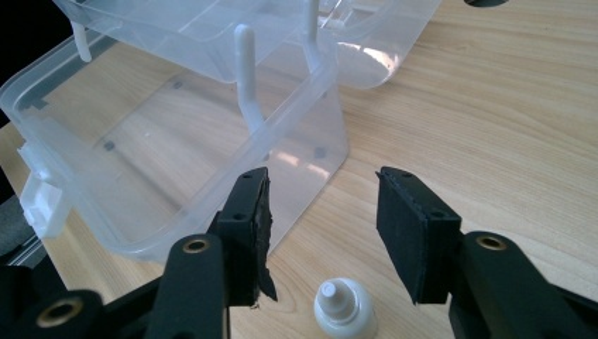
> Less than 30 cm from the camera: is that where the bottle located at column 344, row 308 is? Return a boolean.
True
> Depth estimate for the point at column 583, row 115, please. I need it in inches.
About 9.4 in
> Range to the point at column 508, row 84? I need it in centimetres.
About 27.4 cm
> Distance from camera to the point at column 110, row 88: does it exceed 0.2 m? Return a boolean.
True
